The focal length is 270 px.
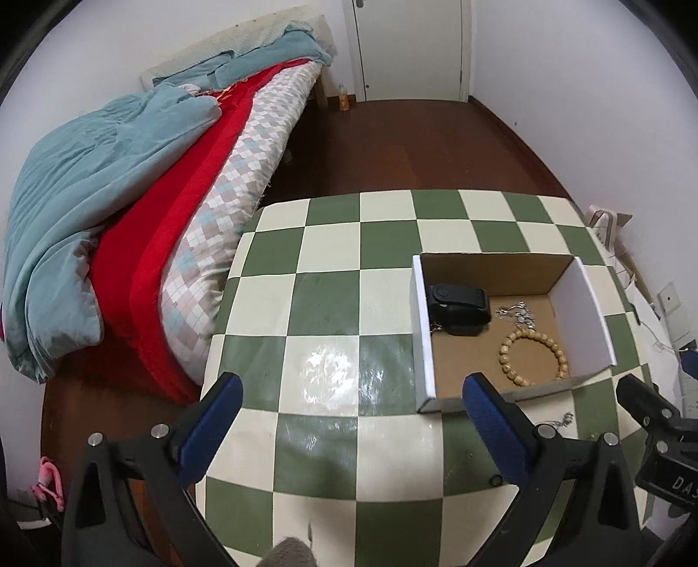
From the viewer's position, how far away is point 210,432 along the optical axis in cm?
7.4

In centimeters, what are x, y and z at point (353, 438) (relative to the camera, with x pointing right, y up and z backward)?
(0.2, -12.2, -20.8)

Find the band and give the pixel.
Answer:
(458,305)

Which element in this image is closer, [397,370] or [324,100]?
[397,370]

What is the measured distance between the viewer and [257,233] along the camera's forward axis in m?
0.354

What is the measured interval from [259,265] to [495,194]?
357 mm

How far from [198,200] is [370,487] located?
0.466m

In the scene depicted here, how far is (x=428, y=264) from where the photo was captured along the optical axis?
8.75 inches

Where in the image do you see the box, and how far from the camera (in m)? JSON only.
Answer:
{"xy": [421, 339], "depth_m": 0.181}

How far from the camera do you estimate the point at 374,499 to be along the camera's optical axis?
0.577 ft

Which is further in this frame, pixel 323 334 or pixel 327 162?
pixel 327 162

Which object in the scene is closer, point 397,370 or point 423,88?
point 397,370

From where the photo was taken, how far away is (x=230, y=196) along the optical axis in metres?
0.415

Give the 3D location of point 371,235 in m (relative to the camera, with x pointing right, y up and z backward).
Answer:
(0.025, 0.074, -0.325)

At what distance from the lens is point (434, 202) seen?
0.347m

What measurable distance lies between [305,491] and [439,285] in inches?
8.40

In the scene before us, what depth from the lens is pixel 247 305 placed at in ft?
0.954

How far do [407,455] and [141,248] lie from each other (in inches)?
16.89

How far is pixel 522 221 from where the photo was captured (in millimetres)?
315
